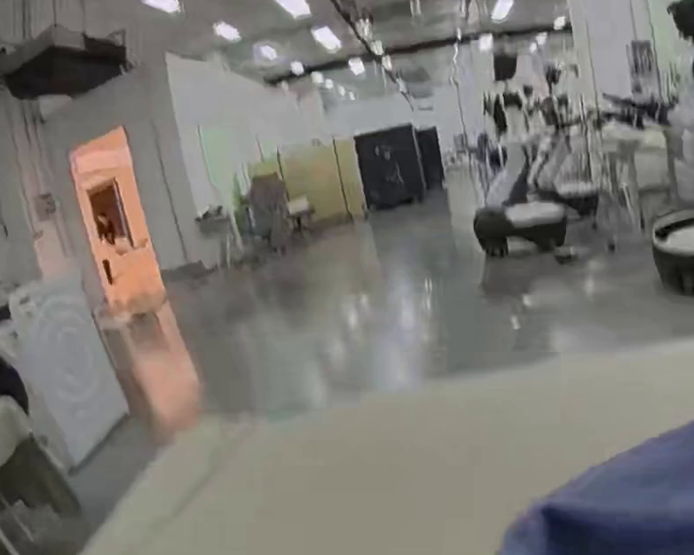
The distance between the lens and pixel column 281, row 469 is 845 millimeters.
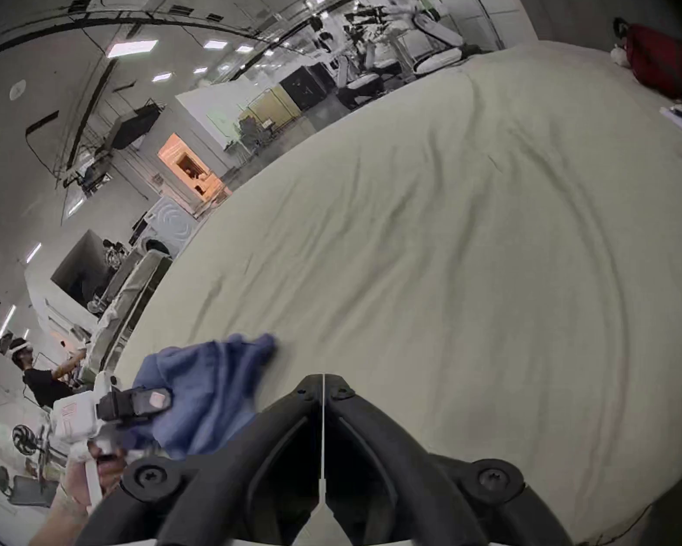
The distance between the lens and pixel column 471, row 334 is 157 millimeters.
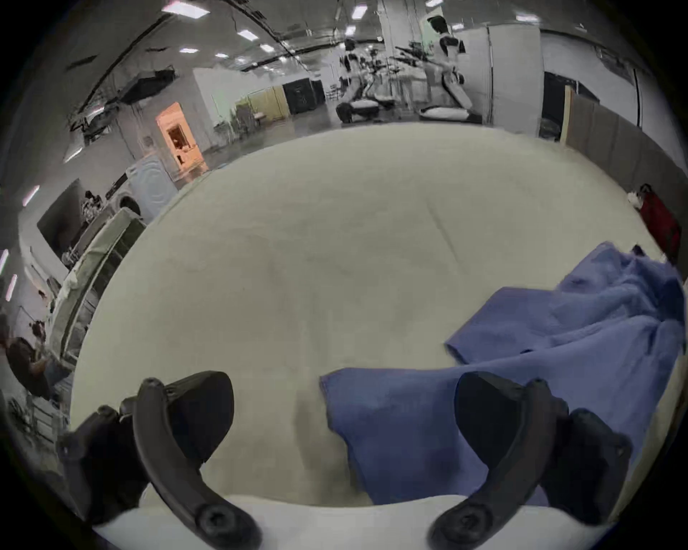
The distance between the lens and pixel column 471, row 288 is 147 millimeters.
